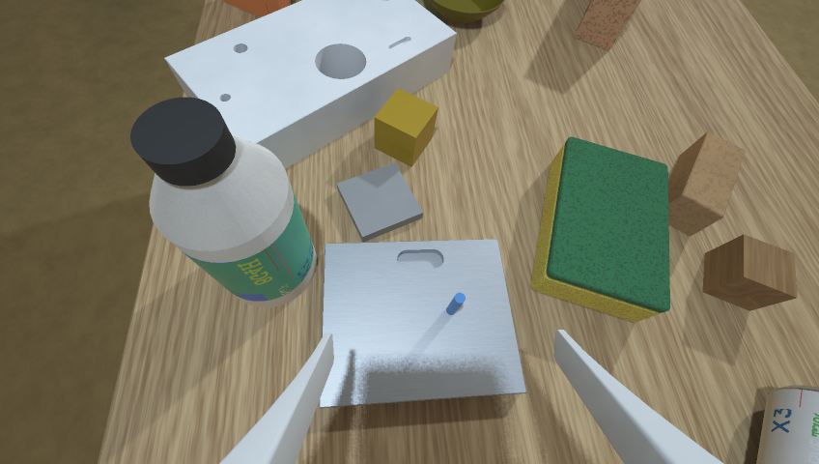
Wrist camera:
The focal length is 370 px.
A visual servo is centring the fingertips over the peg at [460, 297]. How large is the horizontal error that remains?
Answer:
about 3.8 cm
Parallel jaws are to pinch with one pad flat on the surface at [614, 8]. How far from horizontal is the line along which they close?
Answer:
about 0 deg
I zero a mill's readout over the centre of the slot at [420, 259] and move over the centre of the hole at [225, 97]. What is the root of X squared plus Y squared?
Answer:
about 17.1 cm
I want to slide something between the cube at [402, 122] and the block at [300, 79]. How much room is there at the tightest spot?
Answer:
about 1.5 cm
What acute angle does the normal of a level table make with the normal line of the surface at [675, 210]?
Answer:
about 90 deg
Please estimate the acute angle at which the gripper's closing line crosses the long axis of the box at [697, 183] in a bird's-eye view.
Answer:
about 55 deg
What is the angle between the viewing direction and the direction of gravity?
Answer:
about 26 deg
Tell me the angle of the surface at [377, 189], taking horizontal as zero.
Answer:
about 0 deg
